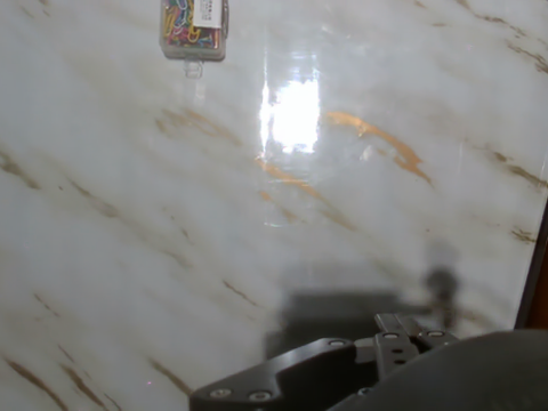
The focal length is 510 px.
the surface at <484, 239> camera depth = 444 millimetres
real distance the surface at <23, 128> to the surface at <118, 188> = 95 millimetres
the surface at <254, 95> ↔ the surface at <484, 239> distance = 237 millimetres
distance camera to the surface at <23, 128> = 459 millimetres
